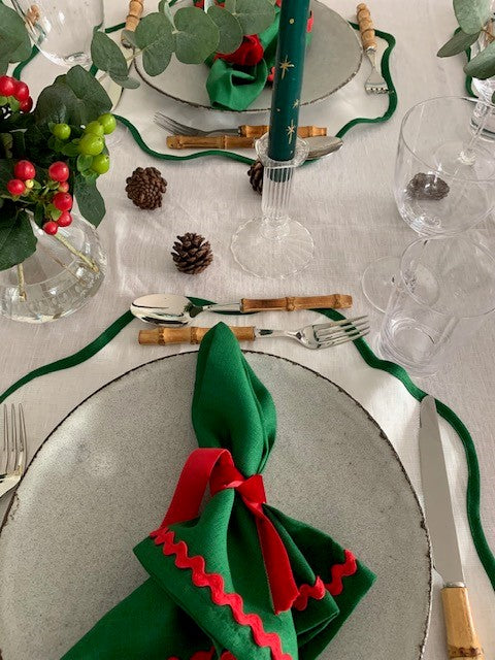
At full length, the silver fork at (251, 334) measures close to one hundred eighty-five millimetres.
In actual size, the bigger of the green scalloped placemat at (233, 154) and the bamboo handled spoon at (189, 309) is the green scalloped placemat.
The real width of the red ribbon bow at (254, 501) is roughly seventy-three millimetres.
